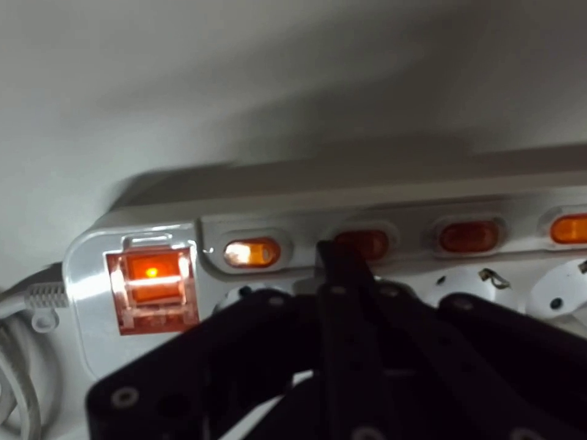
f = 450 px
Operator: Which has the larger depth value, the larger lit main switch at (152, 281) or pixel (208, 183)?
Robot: Pixel (208, 183).
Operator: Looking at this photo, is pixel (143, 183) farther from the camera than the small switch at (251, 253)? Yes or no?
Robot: Yes.
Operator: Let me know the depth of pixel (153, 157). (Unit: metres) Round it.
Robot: 0.20 m.
